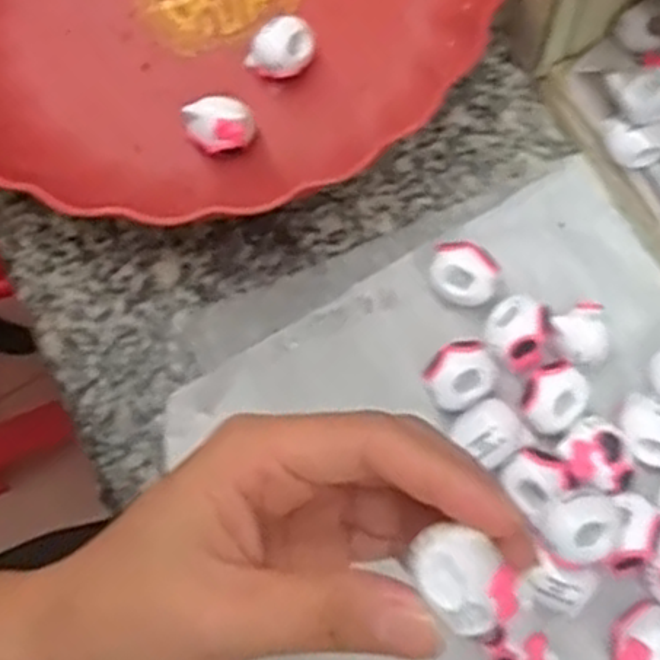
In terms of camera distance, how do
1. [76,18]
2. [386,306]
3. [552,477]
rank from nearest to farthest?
[552,477] → [386,306] → [76,18]

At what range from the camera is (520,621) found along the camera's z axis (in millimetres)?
310

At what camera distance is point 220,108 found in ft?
1.173

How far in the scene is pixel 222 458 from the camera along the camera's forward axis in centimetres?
24.4

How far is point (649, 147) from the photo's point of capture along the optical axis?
0.329 meters

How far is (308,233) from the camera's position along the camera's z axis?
367 mm

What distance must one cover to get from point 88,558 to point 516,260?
0.605 feet

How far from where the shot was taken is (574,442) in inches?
12.49

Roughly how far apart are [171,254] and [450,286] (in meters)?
0.110

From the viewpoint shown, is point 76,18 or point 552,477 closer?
point 552,477

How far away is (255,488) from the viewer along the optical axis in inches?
9.53

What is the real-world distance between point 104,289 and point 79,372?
32 millimetres

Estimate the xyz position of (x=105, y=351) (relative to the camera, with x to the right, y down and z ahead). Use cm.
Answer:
(-8.2, 0.6, 36.3)

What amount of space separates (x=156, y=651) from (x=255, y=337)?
14.0 centimetres

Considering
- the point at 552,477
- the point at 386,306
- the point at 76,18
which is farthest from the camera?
the point at 76,18

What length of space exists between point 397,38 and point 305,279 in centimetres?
10.8

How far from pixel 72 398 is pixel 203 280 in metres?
0.063

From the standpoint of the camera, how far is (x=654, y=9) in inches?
12.52

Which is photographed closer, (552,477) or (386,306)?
(552,477)

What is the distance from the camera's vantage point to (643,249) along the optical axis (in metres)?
0.348

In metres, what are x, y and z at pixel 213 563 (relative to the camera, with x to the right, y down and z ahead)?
(-0.027, 0.054, 0.239)

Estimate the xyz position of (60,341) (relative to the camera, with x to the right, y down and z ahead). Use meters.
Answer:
(-0.100, 0.002, 0.365)
